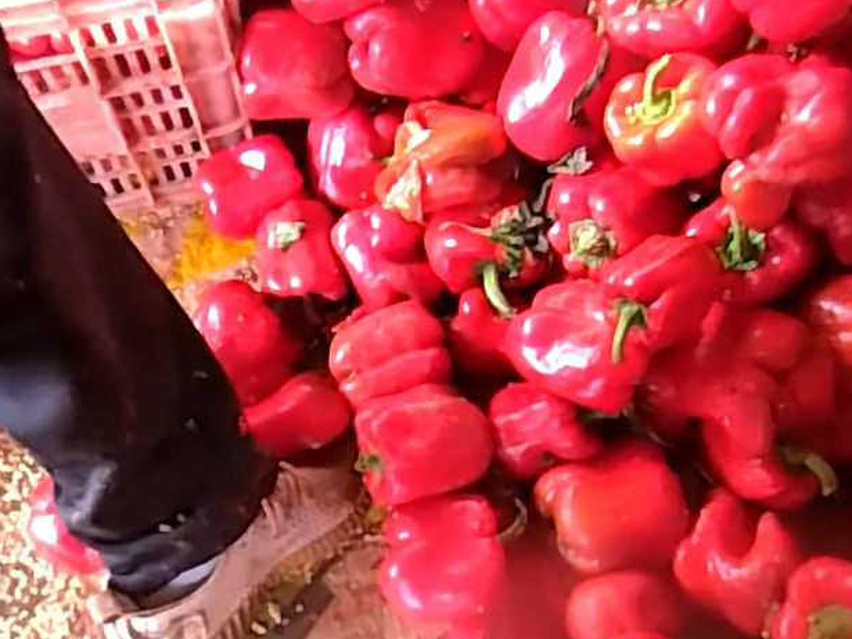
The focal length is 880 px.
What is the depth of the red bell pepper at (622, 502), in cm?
64.8
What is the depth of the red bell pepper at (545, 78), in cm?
71.2
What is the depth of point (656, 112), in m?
0.61
